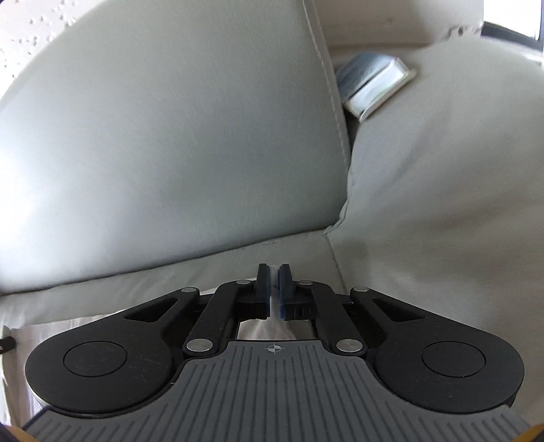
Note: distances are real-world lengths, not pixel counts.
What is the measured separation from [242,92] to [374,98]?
10.6cm

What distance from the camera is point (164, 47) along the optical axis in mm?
147

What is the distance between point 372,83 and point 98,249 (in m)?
0.30

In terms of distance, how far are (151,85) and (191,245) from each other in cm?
13.9

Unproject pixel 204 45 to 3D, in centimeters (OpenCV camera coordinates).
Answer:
(-5.5, -12.9, 15.0)

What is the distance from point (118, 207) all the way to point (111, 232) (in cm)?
3.0

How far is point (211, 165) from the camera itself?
18.7 centimetres

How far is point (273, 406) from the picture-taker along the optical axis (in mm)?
40

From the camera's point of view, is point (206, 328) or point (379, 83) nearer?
point (206, 328)

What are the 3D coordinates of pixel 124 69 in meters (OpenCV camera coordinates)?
(-0.124, -0.121, 0.150)

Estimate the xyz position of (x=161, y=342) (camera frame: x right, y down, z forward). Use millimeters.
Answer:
(-31, 32, 57)

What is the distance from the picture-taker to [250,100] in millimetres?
170

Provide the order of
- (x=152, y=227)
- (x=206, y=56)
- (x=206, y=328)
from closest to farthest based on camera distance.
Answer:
(x=206, y=328) → (x=206, y=56) → (x=152, y=227)

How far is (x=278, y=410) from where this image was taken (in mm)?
39

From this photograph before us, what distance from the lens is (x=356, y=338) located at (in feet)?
0.20

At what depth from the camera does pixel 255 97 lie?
0.17m

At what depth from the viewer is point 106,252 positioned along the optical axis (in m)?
0.22

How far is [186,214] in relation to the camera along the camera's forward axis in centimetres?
20.3

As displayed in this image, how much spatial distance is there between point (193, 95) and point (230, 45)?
0.05 meters

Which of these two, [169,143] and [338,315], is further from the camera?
[169,143]

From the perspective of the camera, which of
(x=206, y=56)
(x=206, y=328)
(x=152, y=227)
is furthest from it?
(x=152, y=227)

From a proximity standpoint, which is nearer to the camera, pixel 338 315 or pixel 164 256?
pixel 338 315

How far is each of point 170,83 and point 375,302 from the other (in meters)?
0.19
